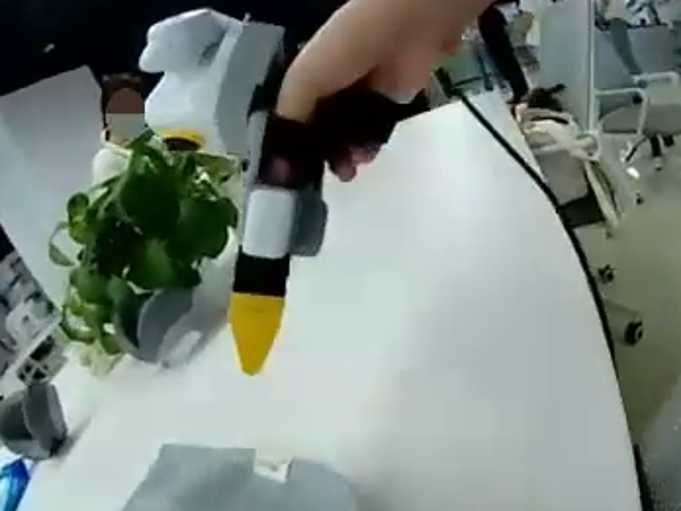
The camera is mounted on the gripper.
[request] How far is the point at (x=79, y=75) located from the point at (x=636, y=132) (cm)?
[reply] about 428 cm
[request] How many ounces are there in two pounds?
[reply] There are 32 ounces in two pounds.
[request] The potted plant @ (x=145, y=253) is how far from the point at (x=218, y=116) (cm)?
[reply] about 40 cm
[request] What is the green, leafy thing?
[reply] A plant
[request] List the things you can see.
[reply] White table, plant, hand, yellow-tipped device, office chairs, black cable
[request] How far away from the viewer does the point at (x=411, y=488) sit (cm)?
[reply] about 18 cm
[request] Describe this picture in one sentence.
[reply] A person's hand is near a grey and black device with a yellow tip over a white table, with a leafy plant to the left and office chairs in the background.
